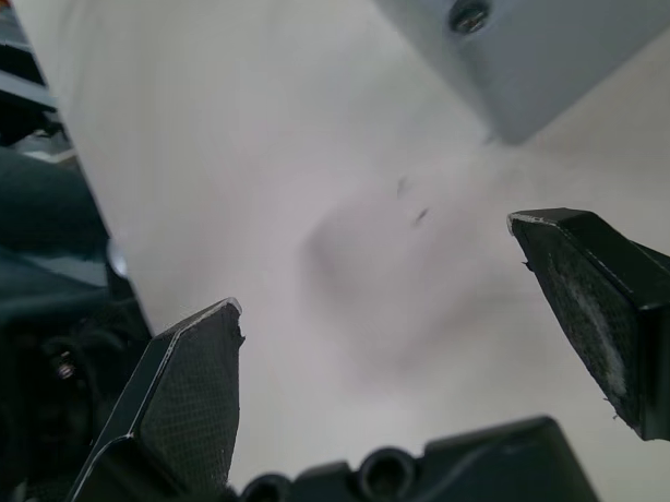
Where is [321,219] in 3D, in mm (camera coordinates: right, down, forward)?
(-5, -11, 147)

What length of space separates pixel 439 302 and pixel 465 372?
0.02 m

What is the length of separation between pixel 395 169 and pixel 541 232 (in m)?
0.06

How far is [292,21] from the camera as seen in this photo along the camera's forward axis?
0.17 m

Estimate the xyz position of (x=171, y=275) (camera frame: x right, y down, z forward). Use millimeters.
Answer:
(-65, 10, 172)

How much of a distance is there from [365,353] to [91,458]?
8.4 cm

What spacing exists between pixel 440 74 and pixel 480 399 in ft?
0.33

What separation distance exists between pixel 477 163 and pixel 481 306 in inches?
1.69

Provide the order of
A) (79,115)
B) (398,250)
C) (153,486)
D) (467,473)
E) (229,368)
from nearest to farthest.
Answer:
(467,473) < (153,486) < (229,368) < (398,250) < (79,115)

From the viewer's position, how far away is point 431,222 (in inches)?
5.18

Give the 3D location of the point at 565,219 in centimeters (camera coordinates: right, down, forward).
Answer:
(4.4, -0.6, 8.0)

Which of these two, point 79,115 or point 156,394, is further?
point 79,115

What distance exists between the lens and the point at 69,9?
24.3cm

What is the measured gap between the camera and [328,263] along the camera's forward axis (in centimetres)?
14.3

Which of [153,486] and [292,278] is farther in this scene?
[292,278]

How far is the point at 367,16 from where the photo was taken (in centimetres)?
15.5

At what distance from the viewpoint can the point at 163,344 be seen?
3.08 inches

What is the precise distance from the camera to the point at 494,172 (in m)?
0.12

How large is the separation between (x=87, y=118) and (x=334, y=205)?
15.0 cm

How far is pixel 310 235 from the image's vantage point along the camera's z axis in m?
0.15

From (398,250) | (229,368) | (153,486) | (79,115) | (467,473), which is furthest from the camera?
(79,115)

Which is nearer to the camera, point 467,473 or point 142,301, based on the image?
point 467,473

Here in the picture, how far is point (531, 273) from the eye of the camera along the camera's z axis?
0.11m
